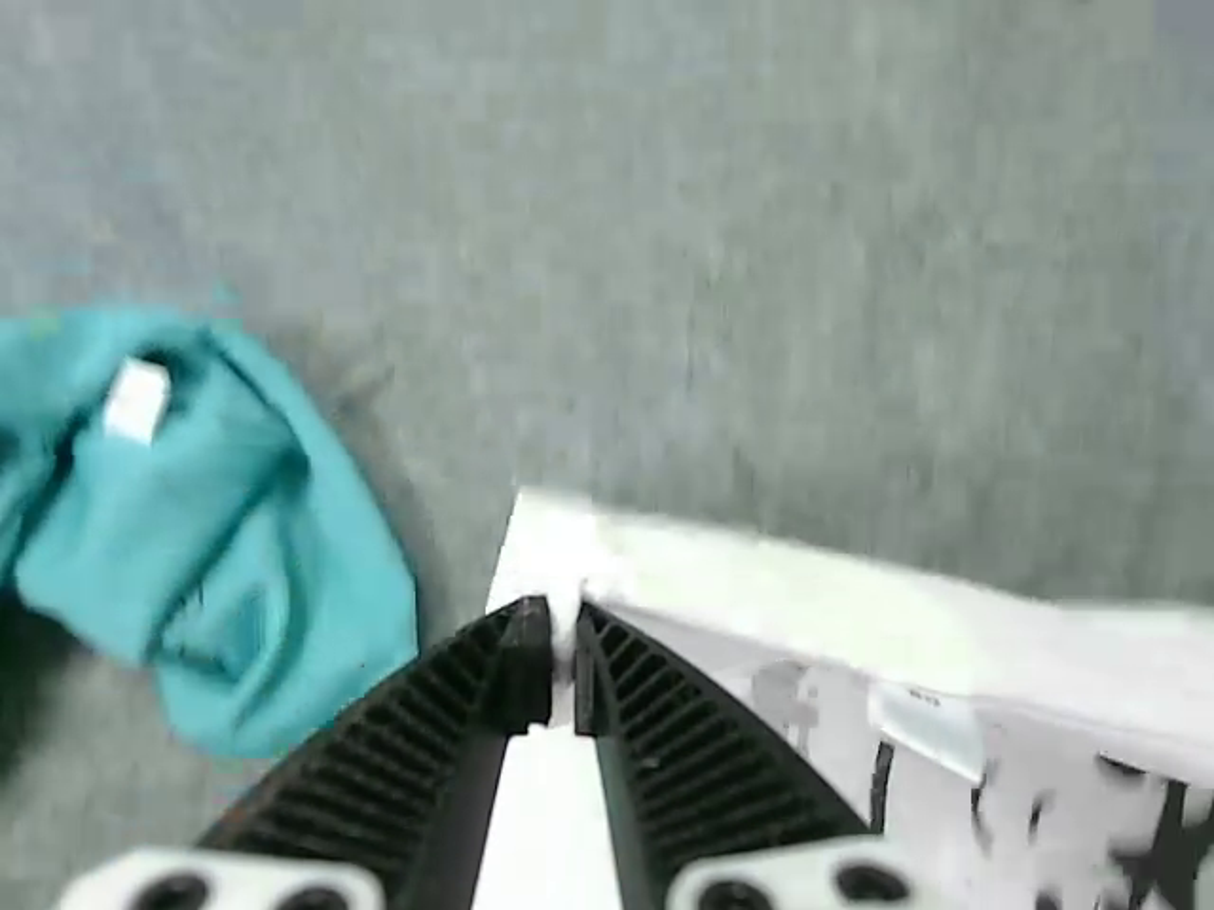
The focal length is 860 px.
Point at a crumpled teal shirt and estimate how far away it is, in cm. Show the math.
Pixel: (179, 512)
Endpoints: (42, 613), (314, 407)
Apparent size = sqrt((314 - 42)**2 + (613 - 407)**2) = 341 px
True size ~ 8.0 cm
Depth = focal length * true size / apparent size = 860 * 8.0 / 341 = 20.2 cm
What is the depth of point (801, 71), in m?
0.245
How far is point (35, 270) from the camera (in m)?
0.248
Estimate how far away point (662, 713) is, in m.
0.099
